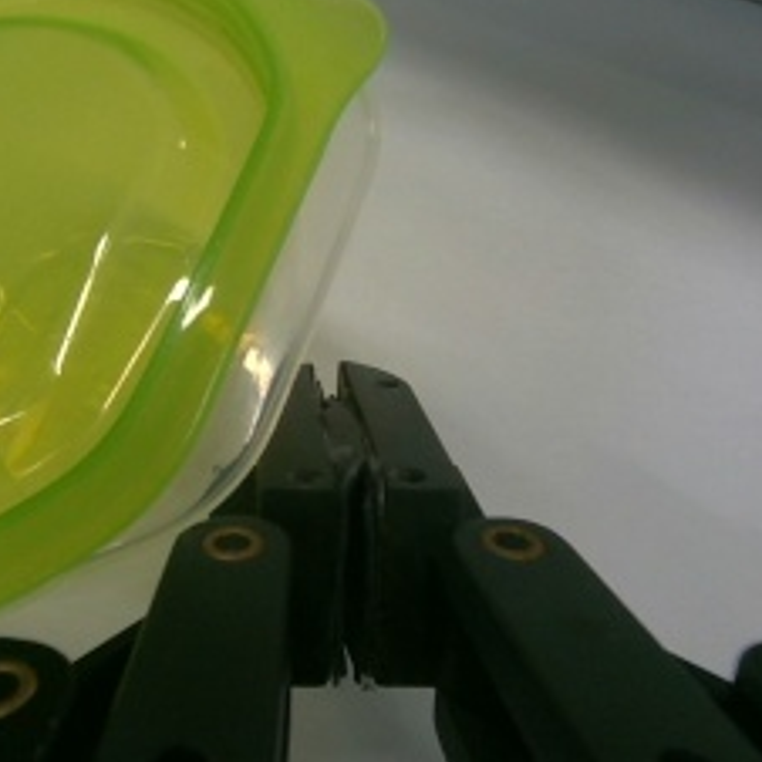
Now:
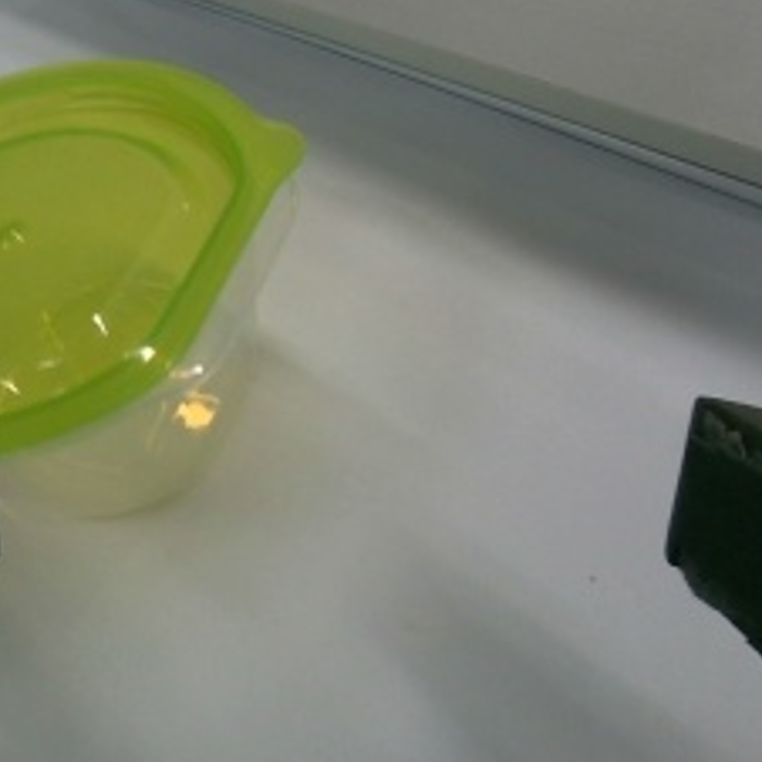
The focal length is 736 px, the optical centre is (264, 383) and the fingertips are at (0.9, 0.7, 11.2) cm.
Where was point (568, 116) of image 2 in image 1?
out of view
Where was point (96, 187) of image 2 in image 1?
[30, 108]
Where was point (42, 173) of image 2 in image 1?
out of view
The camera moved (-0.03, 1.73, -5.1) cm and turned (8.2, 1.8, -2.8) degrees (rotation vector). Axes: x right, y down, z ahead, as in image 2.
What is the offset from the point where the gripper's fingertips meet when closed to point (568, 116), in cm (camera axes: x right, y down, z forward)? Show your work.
Match in image 1: out of view, so can't triangulate
Depth ≈ 20.4 cm
Right of the camera = (x - centre x) × depth / focal length = (568 - 264) × 20.4 / 736 = 8.4 cm
Down from the camera = (y - centre y) × depth / focal length = (116 - 383) × 20.4 / 736 = -7.4 cm
From the fingertips = (right, down, depth) - fingertips = (8.4, -7.4, 20.4) - (0.9, 0.7, 11.2) = (7.5, -8.1, 9.2) cm
Between the fingers? no
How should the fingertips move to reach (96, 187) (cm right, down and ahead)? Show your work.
Match in image 1: (30, 108)
Lens distortion: small
Corrected for the turn = (30, 108) rotated by (-8.2, -1.8, 2.8) degrees = (26, 209)
Parallax in x = 26 - 96 = -70 px
Pixels from centre = 26 - 264 = -238 px
Depth = (focal length × move right - pixels from centre × move ahead) / parallax = (736 × (-0.03) - (-238) × (-5.1)) / (-70) = (-22.08 - 1213.8) / (-70) = -1235.88 / (-70) = 17.7 cm
Right of the camera = (x - centre x) × depth / focal length = (96 - 264) × 17.7 / 736 = -4.0 cm
Down from the camera = (y - centre y) × depth / focal length = (187 - 383) × 17.7 / 736 = -4.7 cm
From the fingertips = (right, down, depth) - fingertips = (-4.0, -4.7, 17.7) - (0.9, 0.7, 11.2) = (-4.9, -5.4, 6.5) cm
Between the fingers? no
